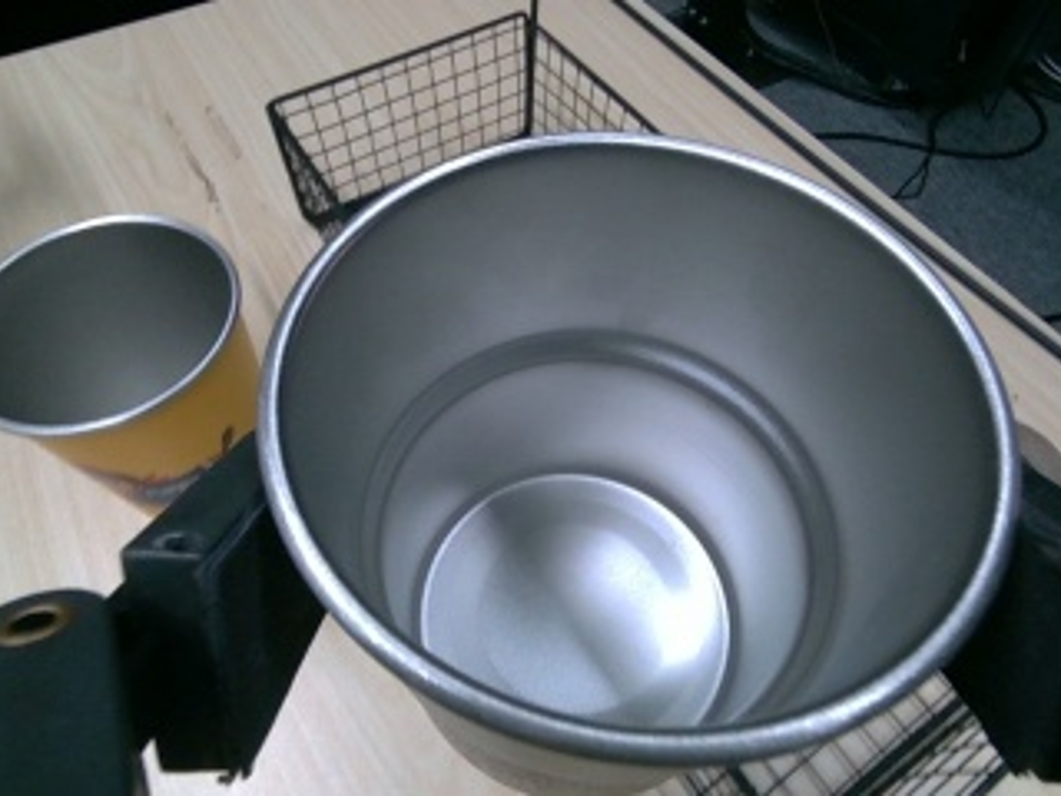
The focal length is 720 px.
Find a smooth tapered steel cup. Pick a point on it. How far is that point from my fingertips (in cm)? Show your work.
Where the fingertips would meet: at (590, 440), depth ≈ 11.2 cm
Smooth tapered steel cup: at (638, 465), depth ≈ 13.8 cm
Ahead = object depth - fingertip depth = 13.8 - 11.2 = 2.6 cm
Right of the fingertips ≈ 1.1 cm
Down from the fingertips ≈ 0.6 cm
Distance = √(ahead² + right² + down²) = √(2.6² + 1.1² + 0.6²) = 2.9 cm
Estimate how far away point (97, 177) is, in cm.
41.4
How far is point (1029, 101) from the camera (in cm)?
157.5
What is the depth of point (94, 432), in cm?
20.1
